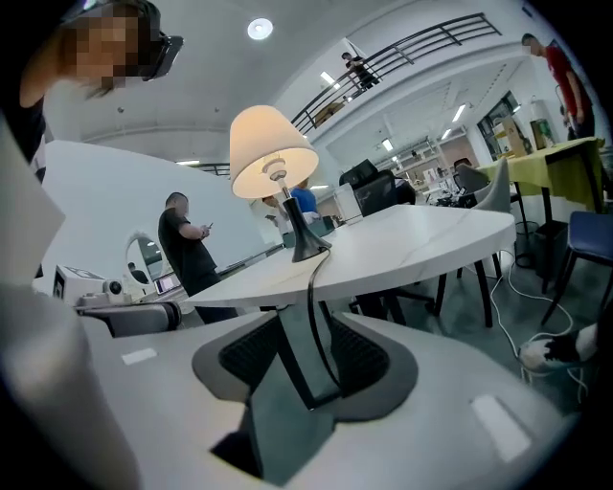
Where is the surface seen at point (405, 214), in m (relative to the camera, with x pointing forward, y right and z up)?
(0.293, 0.236, 0.064)

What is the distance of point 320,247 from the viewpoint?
0.291 m

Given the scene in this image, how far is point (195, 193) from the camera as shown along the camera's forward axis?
1.662 meters

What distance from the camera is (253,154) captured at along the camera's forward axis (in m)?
0.218

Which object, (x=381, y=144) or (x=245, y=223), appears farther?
(x=381, y=144)

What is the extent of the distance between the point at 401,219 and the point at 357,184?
100.6 centimetres

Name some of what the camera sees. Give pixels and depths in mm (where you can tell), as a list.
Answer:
- lamp (272, 153)
- table (421, 238): 126 mm

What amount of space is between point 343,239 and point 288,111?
5647 mm

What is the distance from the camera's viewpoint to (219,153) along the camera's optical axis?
4.957 m

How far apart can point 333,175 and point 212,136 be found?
16.224 ft

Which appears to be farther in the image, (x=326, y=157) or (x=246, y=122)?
(x=326, y=157)

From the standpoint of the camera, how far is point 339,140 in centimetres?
276.6

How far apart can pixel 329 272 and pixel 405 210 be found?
0.349 metres

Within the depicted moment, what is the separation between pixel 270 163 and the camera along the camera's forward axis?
0.968 ft

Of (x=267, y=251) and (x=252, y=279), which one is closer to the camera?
(x=252, y=279)

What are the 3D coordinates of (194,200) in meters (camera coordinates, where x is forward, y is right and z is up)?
(1.627, -1.455, 0.561)

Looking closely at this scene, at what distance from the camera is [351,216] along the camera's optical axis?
0.607m

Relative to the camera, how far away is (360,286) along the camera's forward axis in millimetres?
113
